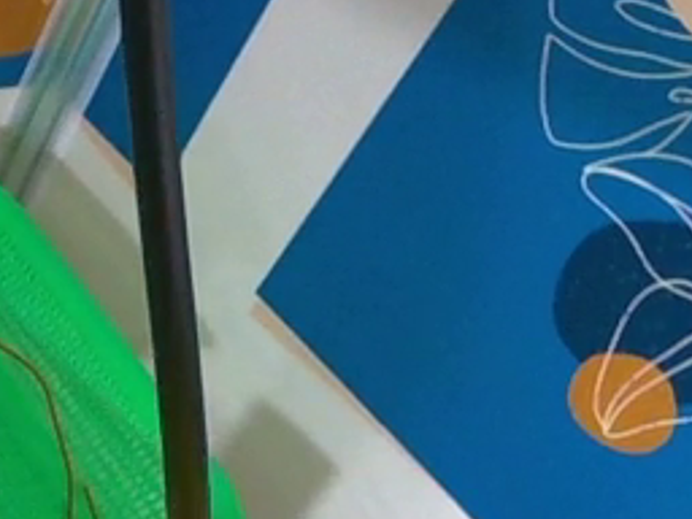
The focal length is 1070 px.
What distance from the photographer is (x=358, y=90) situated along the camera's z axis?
70.4 cm

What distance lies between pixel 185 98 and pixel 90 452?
0.27 m

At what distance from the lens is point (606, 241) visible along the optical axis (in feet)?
2.11

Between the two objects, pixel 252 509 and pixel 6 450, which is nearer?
pixel 6 450

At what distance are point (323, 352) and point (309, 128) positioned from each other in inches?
6.19

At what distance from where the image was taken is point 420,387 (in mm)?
723

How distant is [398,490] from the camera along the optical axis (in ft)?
2.45

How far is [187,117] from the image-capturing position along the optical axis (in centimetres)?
77.9

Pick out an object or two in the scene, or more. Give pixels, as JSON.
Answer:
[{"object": "black cable", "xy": [158, 98]}]

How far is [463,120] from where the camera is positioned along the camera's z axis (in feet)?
2.20

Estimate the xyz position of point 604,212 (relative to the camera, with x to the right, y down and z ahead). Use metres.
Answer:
(0.146, -0.028, 0.640)

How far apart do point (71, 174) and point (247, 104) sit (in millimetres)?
188

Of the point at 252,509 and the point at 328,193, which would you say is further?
the point at 252,509

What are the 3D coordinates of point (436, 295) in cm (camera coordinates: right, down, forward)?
(5.6, 2.3, 70.4)

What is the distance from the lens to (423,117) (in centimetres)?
68.5

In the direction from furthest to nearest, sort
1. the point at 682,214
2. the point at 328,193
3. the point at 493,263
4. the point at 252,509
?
the point at 252,509 → the point at 328,193 → the point at 493,263 → the point at 682,214

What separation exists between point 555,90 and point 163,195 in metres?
0.59

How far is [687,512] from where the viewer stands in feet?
2.13
